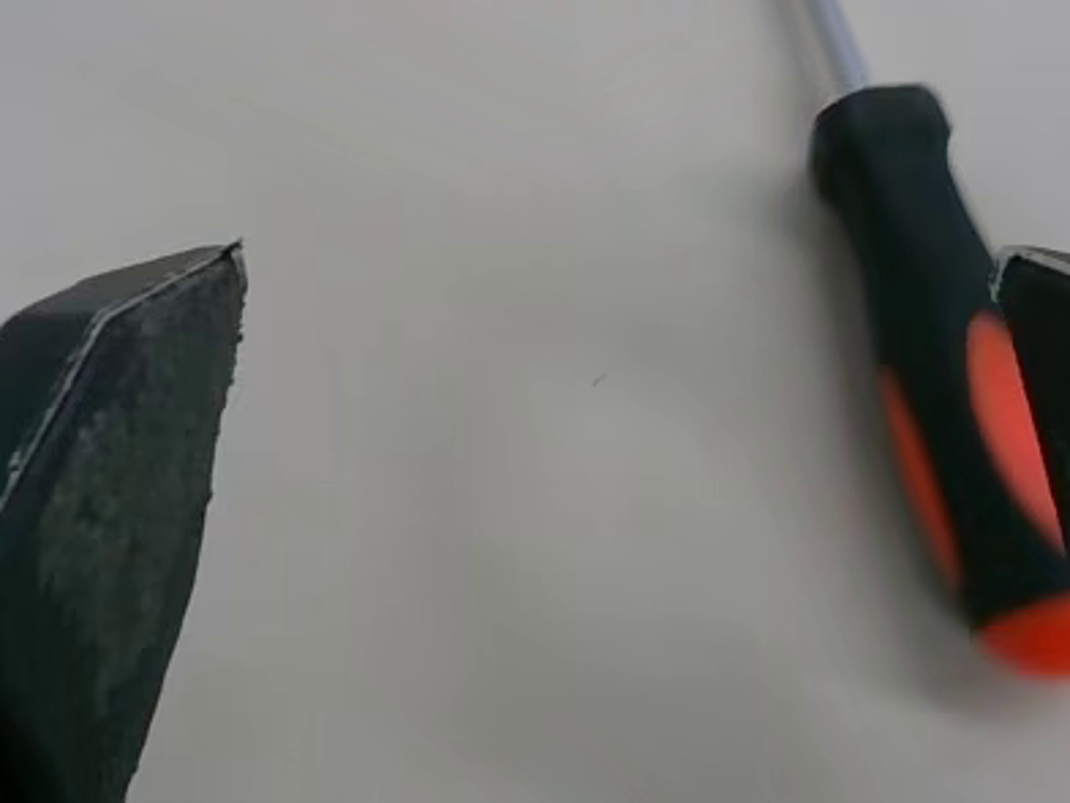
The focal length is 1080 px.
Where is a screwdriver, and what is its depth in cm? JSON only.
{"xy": [967, 532], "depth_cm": 14.8}
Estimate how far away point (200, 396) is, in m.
0.086
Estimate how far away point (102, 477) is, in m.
0.067
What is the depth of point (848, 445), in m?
0.165
